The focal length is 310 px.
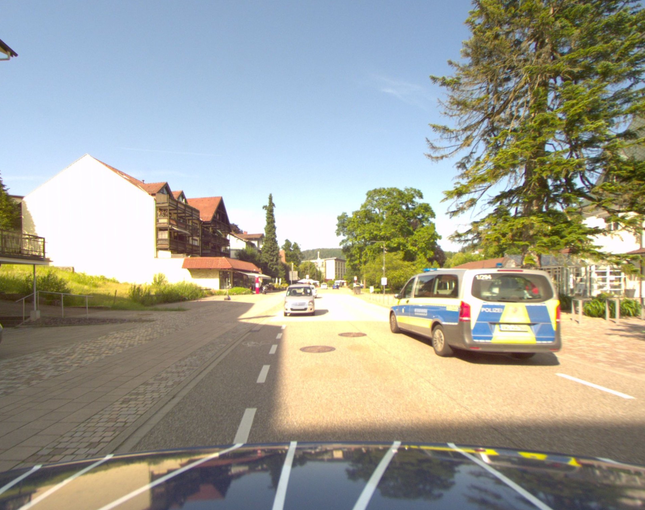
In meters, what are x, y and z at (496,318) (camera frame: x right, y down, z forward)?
(2.71, 1.02, 5.05)

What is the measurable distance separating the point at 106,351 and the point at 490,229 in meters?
17.1

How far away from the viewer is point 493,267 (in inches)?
1709

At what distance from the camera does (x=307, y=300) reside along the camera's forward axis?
15843mm

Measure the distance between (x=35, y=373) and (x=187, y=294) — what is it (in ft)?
75.1

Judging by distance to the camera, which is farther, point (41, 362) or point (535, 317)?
point (41, 362)

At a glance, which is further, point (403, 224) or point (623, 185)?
point (403, 224)

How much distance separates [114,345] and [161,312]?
355 inches

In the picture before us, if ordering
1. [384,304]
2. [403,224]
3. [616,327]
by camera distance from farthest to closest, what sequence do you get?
[403,224] → [384,304] → [616,327]

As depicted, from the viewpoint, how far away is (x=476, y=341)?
17.0 feet

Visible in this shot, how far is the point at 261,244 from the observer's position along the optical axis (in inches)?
2971

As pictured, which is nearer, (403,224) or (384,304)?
(384,304)

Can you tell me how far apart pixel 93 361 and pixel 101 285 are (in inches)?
1182

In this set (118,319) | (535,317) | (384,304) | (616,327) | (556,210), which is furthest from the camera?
(384,304)

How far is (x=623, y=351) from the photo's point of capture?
801 cm

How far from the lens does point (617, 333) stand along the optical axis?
34.1 feet

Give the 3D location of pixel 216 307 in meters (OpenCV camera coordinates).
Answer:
(-7.62, 3.71, 20.87)

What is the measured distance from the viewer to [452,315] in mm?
6268

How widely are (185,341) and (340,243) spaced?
68.3m

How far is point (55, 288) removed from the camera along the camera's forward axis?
1707 centimetres

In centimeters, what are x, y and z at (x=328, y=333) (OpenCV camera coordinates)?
(16, 271, 1038)

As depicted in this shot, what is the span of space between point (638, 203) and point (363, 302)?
723 inches

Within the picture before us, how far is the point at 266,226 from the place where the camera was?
71189 millimetres
